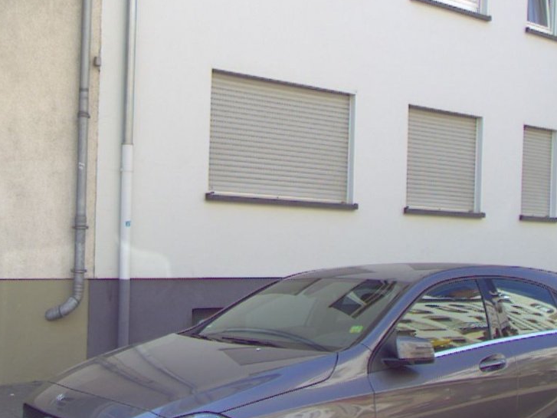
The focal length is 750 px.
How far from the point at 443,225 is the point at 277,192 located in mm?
3130

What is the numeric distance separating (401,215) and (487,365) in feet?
21.3

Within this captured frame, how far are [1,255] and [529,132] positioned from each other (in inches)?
359

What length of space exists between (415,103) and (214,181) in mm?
3702

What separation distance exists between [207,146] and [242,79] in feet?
3.11

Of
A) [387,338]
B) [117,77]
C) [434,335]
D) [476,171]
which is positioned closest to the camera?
[387,338]

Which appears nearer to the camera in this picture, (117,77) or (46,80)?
(46,80)

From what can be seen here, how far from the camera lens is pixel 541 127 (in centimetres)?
1320

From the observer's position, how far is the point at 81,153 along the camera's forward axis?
7.50 meters

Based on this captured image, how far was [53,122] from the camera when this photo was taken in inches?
287

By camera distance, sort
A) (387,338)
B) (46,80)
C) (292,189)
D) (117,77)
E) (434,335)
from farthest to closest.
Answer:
(292,189)
(117,77)
(46,80)
(434,335)
(387,338)

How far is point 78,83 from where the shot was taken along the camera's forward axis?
7348 millimetres

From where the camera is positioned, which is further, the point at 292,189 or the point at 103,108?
the point at 292,189

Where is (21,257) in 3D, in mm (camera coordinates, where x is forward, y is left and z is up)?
(7050, 2505, -444)

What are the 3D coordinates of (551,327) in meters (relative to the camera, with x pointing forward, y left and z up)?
(4.92, -1.62, -0.70)

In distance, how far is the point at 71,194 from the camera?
7318 mm

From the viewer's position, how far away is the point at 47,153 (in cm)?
724

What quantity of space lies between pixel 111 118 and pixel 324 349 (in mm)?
4763

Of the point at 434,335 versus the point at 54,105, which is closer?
the point at 434,335

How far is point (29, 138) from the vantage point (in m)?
7.12

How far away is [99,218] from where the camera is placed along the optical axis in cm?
761

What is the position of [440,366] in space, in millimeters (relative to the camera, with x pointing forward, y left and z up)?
(4056, -808, -780)

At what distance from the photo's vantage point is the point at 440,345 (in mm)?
4862
